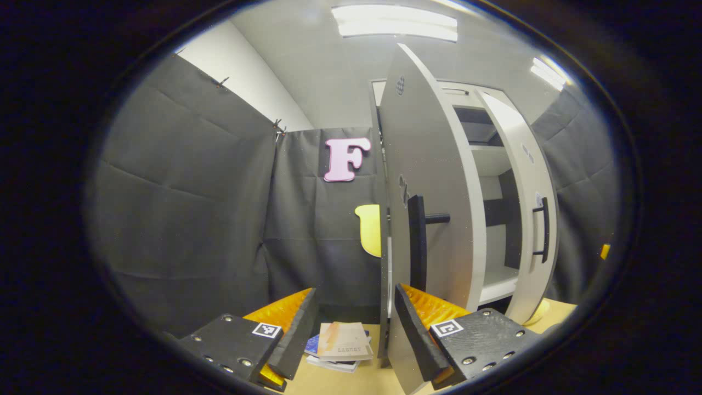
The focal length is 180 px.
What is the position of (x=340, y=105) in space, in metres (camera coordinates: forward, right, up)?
(2.255, -0.160, 1.601)

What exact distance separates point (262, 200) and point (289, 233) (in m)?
0.27

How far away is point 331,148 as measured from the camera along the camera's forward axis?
1.06 meters

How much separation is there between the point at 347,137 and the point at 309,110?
177.0cm

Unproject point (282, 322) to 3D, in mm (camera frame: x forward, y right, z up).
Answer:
(78, -43, -87)

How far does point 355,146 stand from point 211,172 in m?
0.84

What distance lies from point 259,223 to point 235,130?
0.60 metres

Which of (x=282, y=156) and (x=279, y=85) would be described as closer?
(x=282, y=156)

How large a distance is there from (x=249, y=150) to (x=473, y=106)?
107.2 cm

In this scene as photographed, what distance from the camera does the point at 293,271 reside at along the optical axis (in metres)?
0.82

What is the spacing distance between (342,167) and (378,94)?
613mm

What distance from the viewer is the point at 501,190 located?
21.60 inches

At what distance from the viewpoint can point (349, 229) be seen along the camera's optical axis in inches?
34.77

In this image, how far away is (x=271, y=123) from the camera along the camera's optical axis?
1042 mm

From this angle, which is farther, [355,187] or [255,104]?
[255,104]

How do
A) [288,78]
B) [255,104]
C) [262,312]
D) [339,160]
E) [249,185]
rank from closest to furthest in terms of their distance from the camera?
[262,312]
[249,185]
[339,160]
[255,104]
[288,78]

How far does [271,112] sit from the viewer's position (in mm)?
1568

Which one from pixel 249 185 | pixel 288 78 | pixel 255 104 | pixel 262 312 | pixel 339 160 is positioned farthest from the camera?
pixel 288 78

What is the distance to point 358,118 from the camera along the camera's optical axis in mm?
2564

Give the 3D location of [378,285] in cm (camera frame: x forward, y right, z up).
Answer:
(77.9, 13.6, -48.8)

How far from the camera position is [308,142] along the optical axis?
1.08 metres

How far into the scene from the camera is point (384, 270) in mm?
336

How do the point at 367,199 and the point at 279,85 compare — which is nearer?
the point at 367,199
